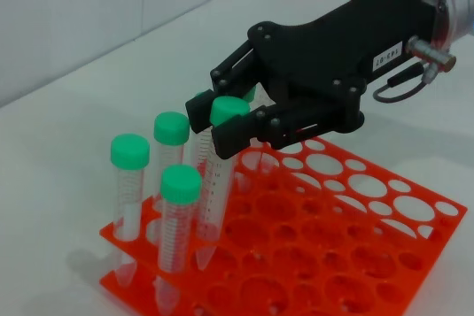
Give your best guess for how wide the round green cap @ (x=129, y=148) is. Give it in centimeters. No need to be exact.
2 cm
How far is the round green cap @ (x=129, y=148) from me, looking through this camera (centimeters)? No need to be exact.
27 cm
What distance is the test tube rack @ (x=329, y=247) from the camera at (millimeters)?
357 mm
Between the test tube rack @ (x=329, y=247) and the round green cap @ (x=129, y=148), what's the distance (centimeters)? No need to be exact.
16 cm
